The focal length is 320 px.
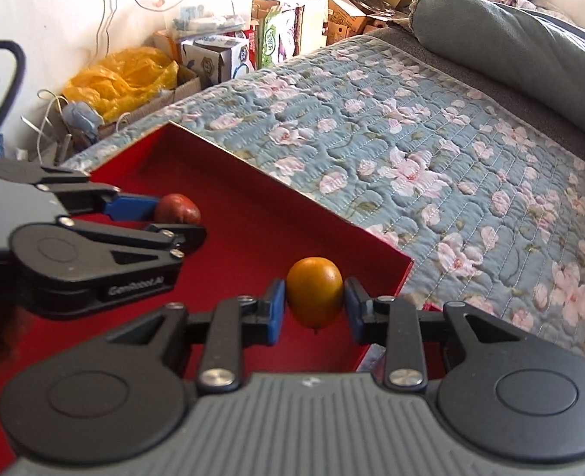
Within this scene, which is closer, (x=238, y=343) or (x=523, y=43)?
(x=238, y=343)

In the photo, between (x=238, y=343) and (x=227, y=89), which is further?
(x=227, y=89)

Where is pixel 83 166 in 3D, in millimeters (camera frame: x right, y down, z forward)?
(-223, -69, 282)

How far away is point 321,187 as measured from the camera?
0.276 metres

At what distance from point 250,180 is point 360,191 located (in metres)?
0.098

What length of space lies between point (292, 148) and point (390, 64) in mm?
275

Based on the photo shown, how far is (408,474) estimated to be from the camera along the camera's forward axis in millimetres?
36

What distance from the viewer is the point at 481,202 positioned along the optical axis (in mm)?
275

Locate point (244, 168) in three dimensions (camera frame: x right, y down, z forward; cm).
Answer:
(-3.7, -5.3, 24.3)

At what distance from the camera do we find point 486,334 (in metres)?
0.073

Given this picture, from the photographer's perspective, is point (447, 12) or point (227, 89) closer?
point (227, 89)

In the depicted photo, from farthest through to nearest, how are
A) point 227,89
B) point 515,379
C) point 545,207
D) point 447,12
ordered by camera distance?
point 447,12, point 227,89, point 545,207, point 515,379

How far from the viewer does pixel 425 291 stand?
0.222 m

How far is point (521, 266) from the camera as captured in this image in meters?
0.231

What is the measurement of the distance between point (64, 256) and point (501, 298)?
11.01 inches

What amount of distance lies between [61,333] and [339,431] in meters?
0.217

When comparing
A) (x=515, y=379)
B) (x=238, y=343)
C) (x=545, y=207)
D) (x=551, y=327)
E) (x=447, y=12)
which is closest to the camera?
(x=515, y=379)

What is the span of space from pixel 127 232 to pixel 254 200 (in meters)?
0.121

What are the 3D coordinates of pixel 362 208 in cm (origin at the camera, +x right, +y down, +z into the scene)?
(5.9, -2.5, 26.4)

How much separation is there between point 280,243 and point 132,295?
0.413 feet

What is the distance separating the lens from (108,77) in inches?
33.17

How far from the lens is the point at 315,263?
13.9cm

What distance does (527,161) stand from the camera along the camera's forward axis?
322mm
